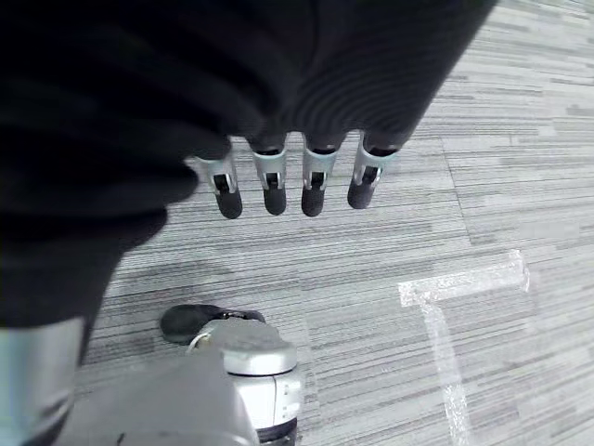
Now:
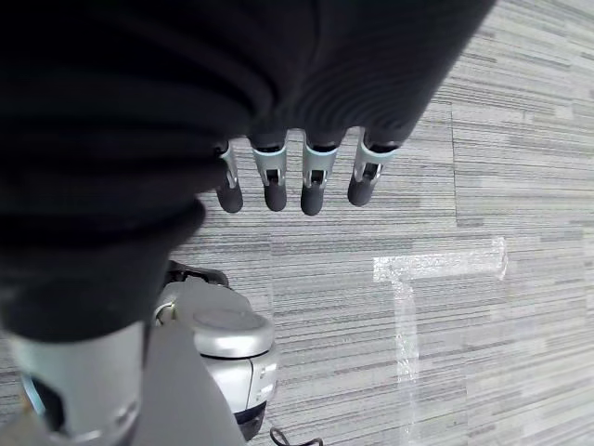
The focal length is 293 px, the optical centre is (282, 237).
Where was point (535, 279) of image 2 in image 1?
[560, 287]
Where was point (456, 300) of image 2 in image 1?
[487, 317]
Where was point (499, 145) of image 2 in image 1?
[494, 167]
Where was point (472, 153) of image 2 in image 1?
[470, 177]
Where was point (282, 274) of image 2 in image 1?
[313, 308]
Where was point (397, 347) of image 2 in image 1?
[438, 371]
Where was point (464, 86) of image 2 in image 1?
[448, 122]
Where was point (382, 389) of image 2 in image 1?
[431, 419]
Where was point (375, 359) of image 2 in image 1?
[418, 386]
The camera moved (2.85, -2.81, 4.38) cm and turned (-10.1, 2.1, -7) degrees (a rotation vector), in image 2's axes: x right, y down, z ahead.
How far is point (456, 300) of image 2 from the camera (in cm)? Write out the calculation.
Match in image 1: (487, 317)
Lens distortion: small
Corrected for the turn = (487, 317) rotated by (10.1, -2.1, 7) degrees = (457, 284)
Shift in y = 284 - 300 = -16 px
Pixels from centre = 284 - 237 = 47 px
Depth = (focal length · move down - pixels from centre · move ahead) / shift = (293 · (-2.81) - 47 · 4.38) / (-16) = (-823.33 - 205.86) / (-16) = -1029.19 / (-16) = 64.3 cm
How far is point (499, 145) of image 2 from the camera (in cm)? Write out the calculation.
Match in image 1: (494, 167)
Lens distortion: small
Corrected for the turn = (494, 167) rotated by (10.1, -2.1, 7) degrees = (499, 139)
Shift in y = 139 - 145 = -6 px, too small to triangulate
Estimated depth ≈ 69.4 cm
